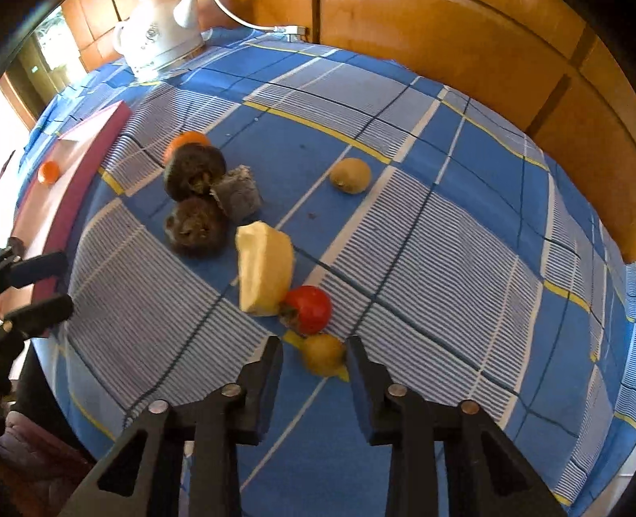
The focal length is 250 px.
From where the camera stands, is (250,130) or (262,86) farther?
(262,86)

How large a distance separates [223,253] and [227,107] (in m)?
0.175

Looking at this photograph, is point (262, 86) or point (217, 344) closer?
point (217, 344)

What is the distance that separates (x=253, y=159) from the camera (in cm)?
18.7

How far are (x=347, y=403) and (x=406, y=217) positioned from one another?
13.0 cm

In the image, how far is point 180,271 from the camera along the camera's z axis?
14.9 cm

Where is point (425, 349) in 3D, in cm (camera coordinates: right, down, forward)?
(6.7, 5.5, 13.5)

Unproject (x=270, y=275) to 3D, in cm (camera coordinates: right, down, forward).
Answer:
(-2.3, 0.8, 11.7)

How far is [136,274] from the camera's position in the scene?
0.145 m

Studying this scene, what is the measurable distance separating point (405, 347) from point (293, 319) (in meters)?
0.071

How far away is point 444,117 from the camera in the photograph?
22.2 centimetres

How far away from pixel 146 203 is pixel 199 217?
80mm

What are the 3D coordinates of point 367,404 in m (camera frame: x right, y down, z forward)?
(0.017, 0.048, 0.070)

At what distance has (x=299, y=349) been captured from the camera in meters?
0.133

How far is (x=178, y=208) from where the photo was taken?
0.142 metres

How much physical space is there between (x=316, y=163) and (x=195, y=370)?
17.2 cm

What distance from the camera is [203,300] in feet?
0.466

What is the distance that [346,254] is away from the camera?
157 mm

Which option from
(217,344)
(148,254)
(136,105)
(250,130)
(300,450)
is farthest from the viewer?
(136,105)

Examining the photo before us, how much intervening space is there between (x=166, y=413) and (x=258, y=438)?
0.103 feet

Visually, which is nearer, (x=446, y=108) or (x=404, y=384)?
(x=404, y=384)

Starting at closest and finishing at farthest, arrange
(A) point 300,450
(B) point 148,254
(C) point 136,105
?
(A) point 300,450, (B) point 148,254, (C) point 136,105

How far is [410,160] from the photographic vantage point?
191 mm
